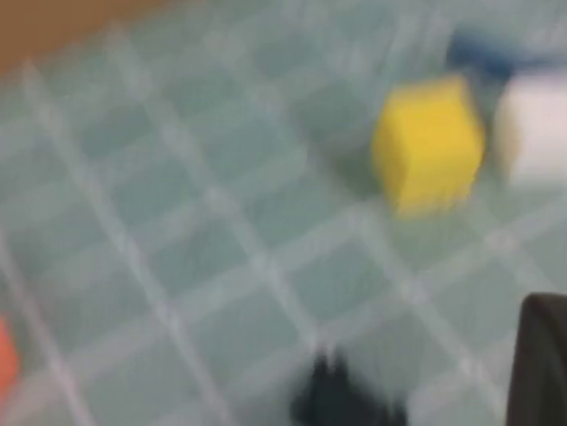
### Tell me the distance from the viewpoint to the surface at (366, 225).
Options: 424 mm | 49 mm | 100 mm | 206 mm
424 mm

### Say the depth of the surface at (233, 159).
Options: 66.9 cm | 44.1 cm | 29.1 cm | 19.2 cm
44.1 cm

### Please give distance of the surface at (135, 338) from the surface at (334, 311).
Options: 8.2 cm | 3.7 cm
8.2 cm

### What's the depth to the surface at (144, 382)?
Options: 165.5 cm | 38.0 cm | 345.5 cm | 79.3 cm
38.0 cm

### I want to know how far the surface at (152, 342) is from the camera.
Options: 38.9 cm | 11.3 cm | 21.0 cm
38.9 cm

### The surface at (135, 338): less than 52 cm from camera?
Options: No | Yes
Yes

